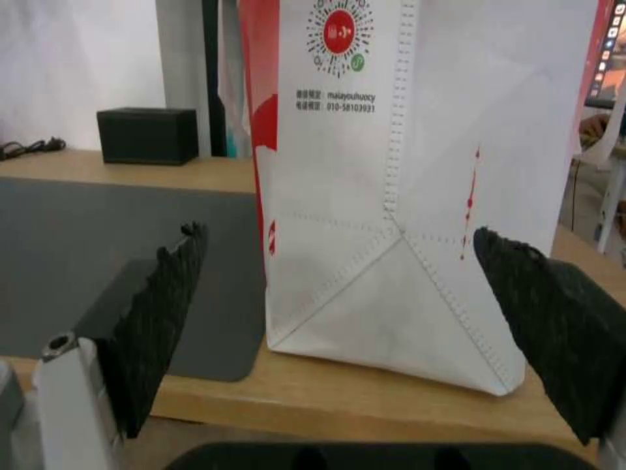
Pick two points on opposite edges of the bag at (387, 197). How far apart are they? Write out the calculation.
Actual size: about 21.2 cm
Opposite edges: (259, 197), (561, 197)
Apparent size = 561 - 259 = 302 px
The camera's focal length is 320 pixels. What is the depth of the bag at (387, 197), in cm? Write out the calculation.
Depth = focal length * actual size / apparent size = 320 * 21.2 / 302 = 22.5 cm
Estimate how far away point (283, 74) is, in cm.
22.4
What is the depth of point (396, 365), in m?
0.245
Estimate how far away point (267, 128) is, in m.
0.240
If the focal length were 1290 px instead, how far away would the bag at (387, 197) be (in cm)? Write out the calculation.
Depth = focal length * actual size / apparent size = 1290 * 21.2 / 302 = 90.6 cm
